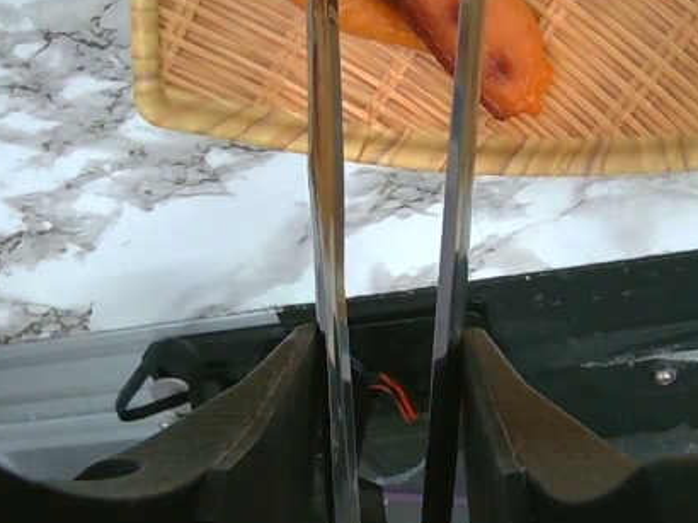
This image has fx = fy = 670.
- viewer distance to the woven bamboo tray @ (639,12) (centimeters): 21.6
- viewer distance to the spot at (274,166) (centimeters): 31.1
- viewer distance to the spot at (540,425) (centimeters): 8.8
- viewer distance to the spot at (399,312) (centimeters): 34.6
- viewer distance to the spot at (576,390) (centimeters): 35.7
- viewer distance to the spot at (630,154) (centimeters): 22.1
